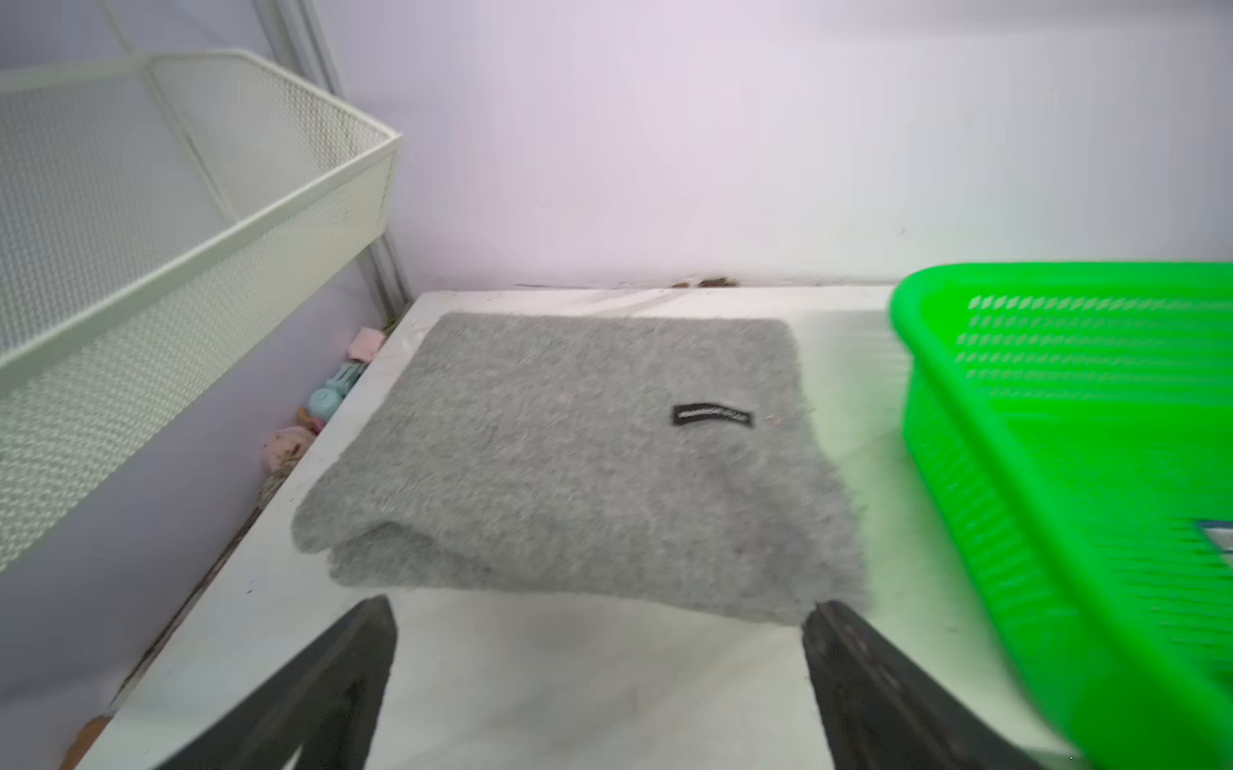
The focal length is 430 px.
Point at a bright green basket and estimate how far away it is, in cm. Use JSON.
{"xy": [1068, 421], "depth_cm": 29.5}
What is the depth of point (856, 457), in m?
0.285
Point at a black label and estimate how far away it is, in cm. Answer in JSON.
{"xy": [687, 412], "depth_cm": 29.5}
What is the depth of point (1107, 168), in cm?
37.0
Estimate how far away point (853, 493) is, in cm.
26.5
